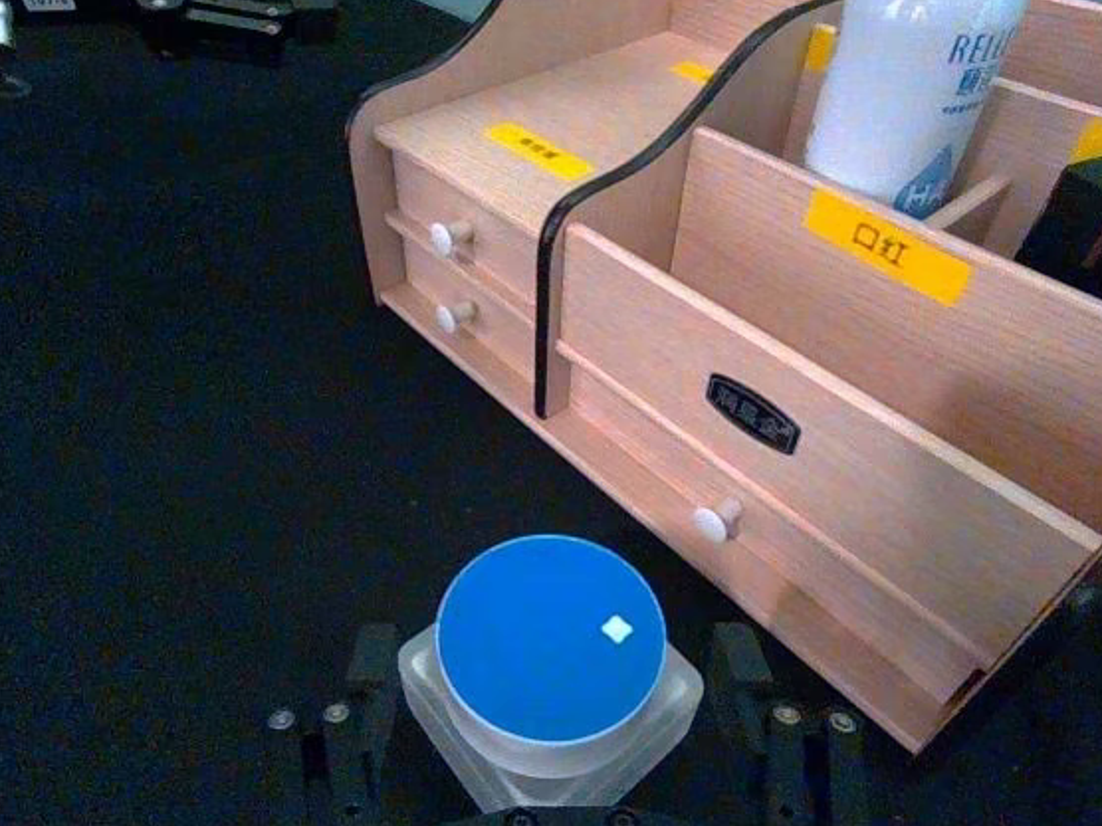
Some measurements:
Q1. gripper aperture needed for the round blue lid near x=548, y=624? Measure in cm. Roughly is fine.
A1. 5

Q2. what depth is the bottle near x=934, y=4 at
Measure in cm. Roughly is fine.
A2. 19

Q3. Next: the round blue lid near x=548, y=624 or the light wooden tiered storage box near x=595, y=218, which is closer to the camera?
A3. round blue lid

